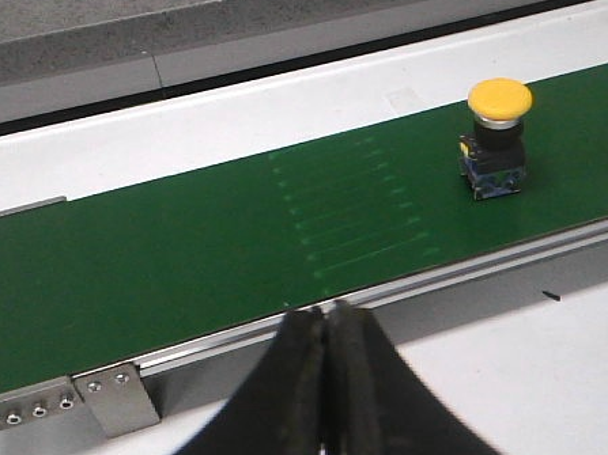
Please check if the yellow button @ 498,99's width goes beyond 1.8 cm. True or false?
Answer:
true
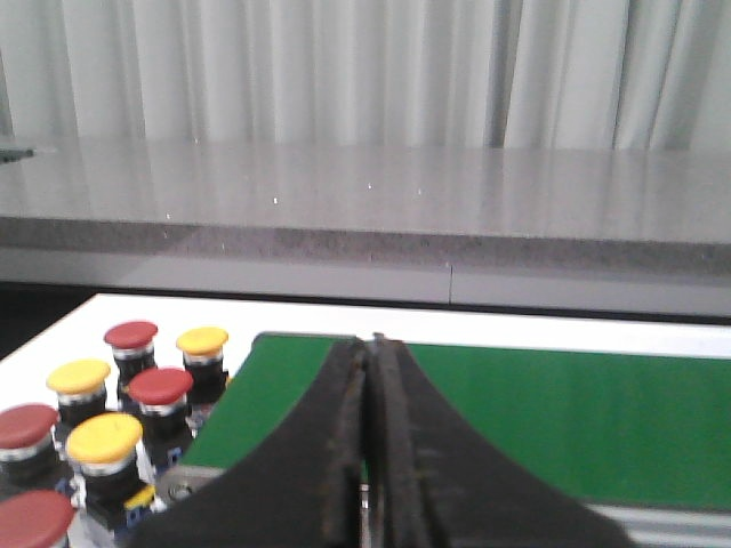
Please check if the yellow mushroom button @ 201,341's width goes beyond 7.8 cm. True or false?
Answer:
false
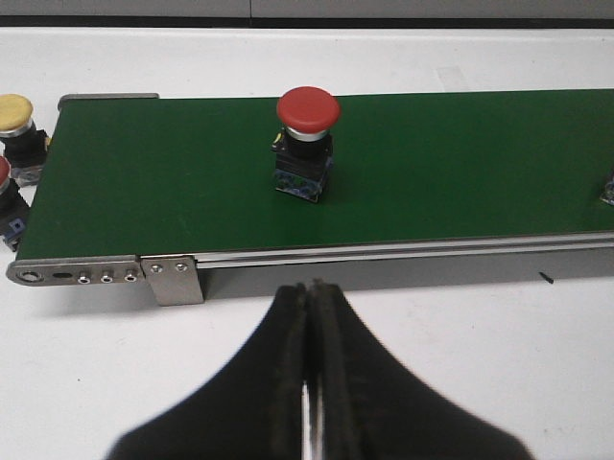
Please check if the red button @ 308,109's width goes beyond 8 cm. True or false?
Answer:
false
